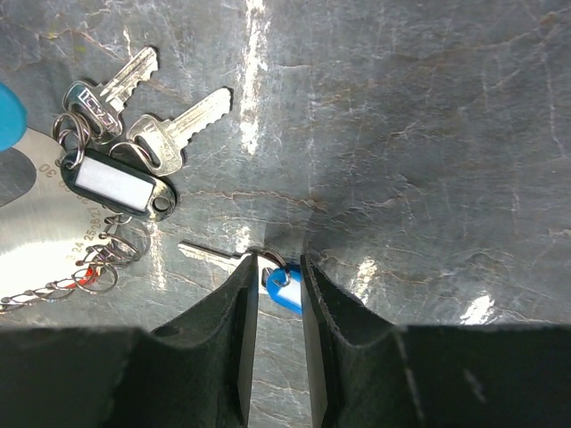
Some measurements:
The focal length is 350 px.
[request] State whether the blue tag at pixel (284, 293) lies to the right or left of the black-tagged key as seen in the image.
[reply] Right
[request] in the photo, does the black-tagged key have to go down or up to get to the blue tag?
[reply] Down
